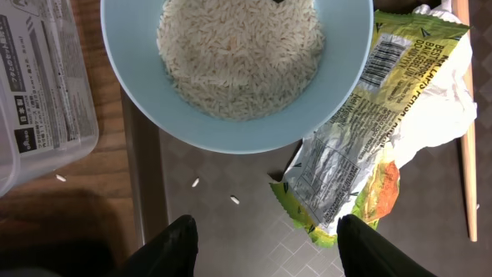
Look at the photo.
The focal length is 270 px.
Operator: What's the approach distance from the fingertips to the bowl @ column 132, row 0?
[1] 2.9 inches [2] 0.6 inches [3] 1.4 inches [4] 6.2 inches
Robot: [1] 2.9 inches
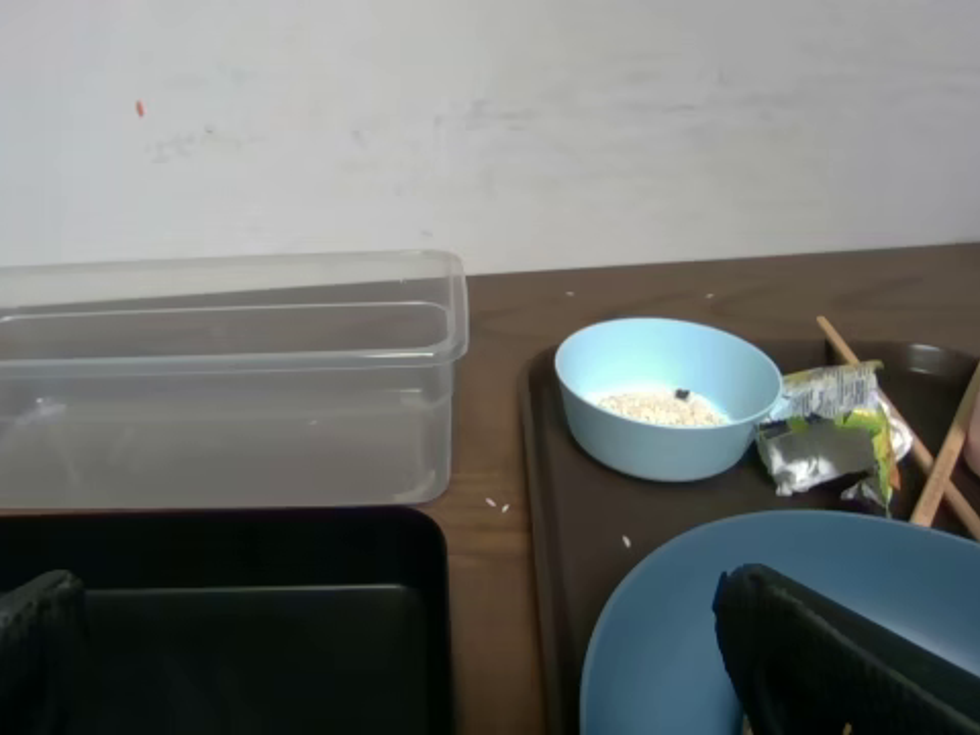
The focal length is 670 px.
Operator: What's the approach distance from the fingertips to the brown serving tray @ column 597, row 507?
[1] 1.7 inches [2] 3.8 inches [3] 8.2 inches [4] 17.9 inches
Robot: [3] 8.2 inches
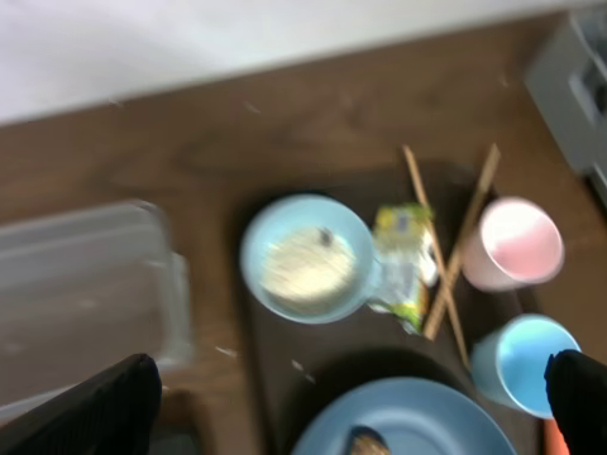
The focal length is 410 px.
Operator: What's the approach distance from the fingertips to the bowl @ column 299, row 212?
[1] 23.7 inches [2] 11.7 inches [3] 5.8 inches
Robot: [2] 11.7 inches
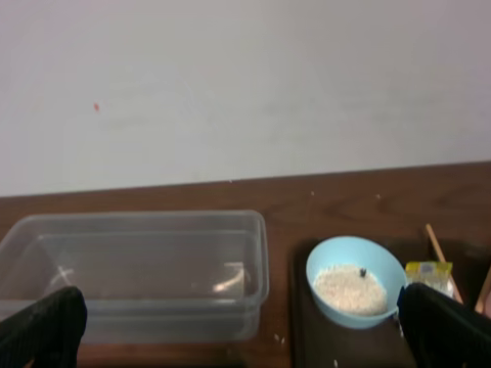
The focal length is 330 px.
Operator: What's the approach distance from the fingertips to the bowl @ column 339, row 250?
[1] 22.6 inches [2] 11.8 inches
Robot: [2] 11.8 inches
